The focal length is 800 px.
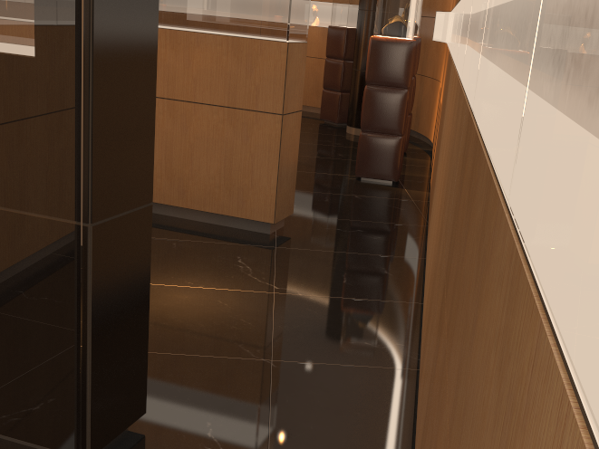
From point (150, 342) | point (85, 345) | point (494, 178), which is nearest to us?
point (494, 178)

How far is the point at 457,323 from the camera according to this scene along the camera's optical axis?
5.43 feet

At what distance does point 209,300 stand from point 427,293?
4.32 ft

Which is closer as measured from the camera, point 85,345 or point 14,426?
point 14,426

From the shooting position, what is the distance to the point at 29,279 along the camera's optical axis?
2353 mm

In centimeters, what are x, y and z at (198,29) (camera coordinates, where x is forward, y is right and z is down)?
(604, -75, -144)

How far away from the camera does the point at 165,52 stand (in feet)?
20.2

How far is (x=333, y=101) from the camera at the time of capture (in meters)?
12.7

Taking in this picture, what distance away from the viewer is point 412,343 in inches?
171

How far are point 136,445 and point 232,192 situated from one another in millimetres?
3299

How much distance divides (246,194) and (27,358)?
3.86 m

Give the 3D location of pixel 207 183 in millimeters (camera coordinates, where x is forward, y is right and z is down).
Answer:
(6276, -706, -317)

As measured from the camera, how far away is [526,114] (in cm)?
99

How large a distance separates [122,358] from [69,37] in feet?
3.94

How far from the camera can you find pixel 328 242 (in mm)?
6174

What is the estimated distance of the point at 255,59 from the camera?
5930mm

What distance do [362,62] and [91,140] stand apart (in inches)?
372

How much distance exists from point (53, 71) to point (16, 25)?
0.79ft

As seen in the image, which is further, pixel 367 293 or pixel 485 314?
pixel 367 293

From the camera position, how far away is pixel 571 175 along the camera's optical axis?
644 mm

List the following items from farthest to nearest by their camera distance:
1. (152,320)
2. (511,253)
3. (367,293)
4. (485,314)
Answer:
(367,293), (152,320), (485,314), (511,253)

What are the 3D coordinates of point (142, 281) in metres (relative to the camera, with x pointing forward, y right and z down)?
(3.06, -0.59, 0.22)

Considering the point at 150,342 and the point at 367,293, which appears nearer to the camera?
the point at 150,342
